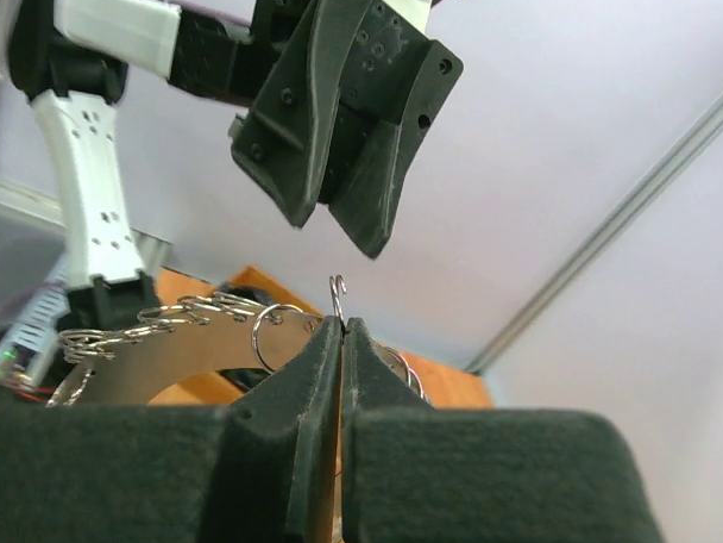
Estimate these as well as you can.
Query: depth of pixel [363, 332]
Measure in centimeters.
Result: Approximately 12.6 cm
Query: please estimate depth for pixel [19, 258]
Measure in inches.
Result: Approximately 24.8 in
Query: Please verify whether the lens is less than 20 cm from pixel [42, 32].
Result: No
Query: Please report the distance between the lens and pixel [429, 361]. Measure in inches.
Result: Approximately 38.9 in
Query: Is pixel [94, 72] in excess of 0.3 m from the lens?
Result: Yes
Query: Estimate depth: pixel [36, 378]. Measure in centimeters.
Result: Approximately 51.2 cm
